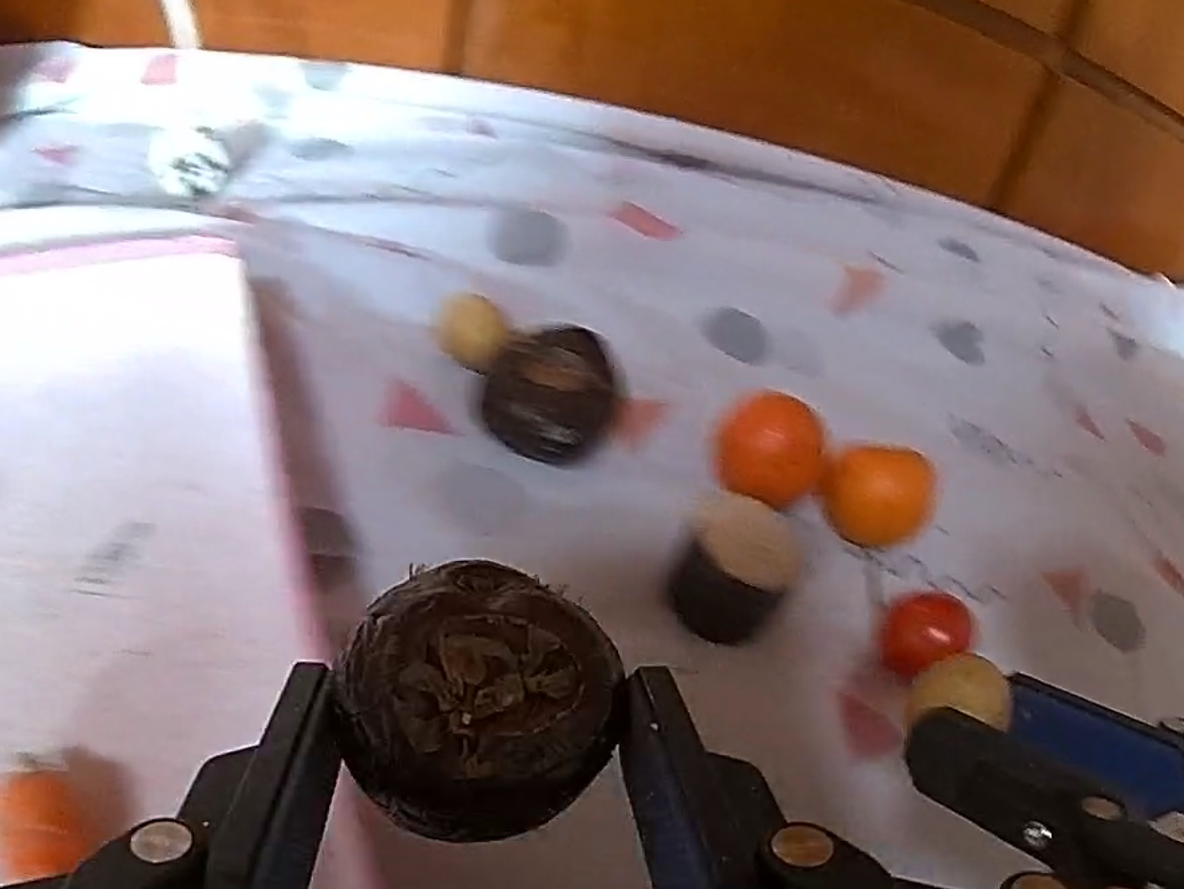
The real-world width of the dark wrinkled round fruit at [480, 715] is close to 1.6 in.
The picture puts the dark wrinkled round fruit at [480, 715] at a depth of 4.3 in.
The z-distance from the camera to the pink tray is 8.4 in.
